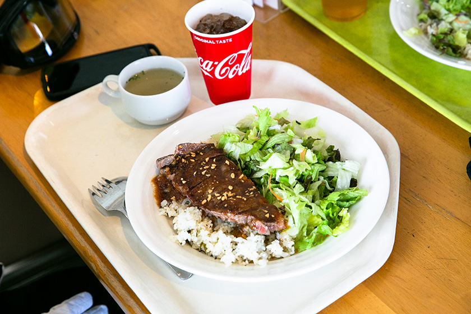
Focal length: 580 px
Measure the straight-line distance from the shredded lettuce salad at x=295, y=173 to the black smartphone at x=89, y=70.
0.334 m
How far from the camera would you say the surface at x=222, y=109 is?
0.651 m
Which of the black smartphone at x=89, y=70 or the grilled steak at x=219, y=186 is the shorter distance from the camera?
The grilled steak
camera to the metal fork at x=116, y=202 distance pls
0.598 m
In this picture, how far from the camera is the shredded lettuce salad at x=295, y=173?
0.578 m
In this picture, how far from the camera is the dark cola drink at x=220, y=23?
0.630 m
